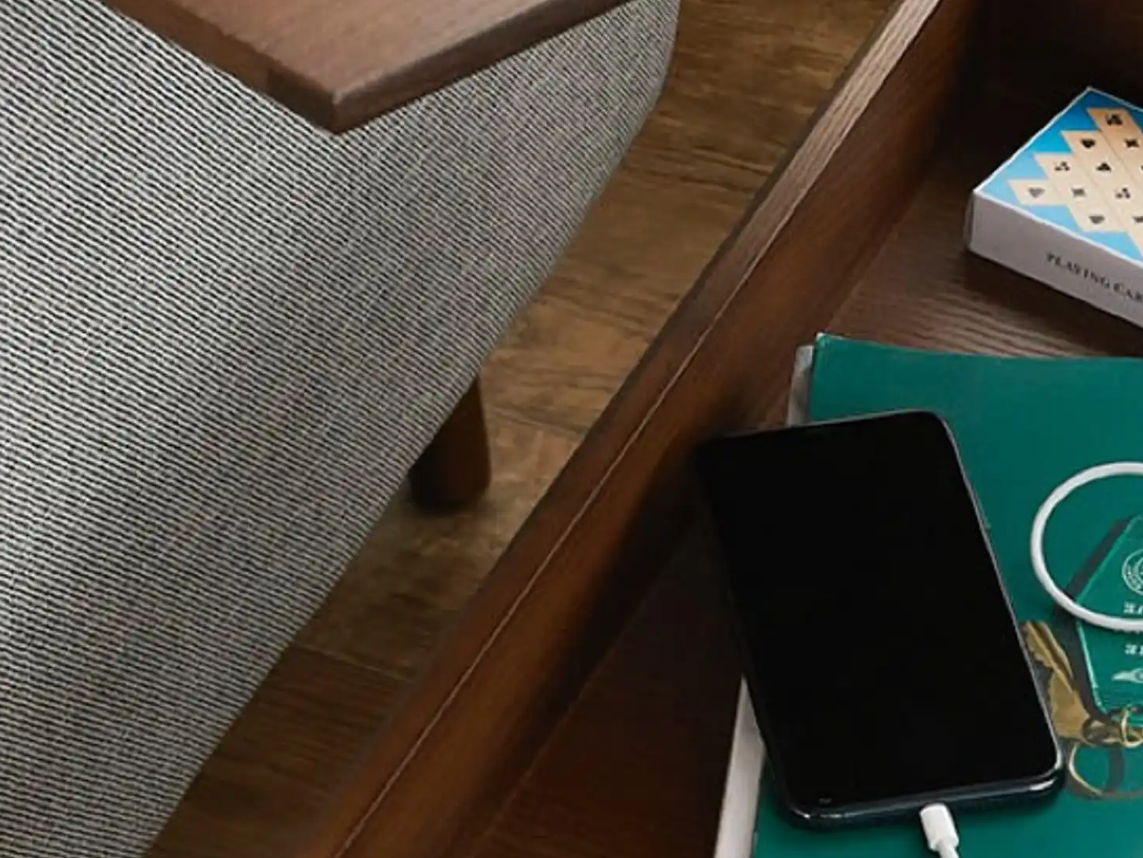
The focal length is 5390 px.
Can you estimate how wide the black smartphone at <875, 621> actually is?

My estimate is 0.08 metres.

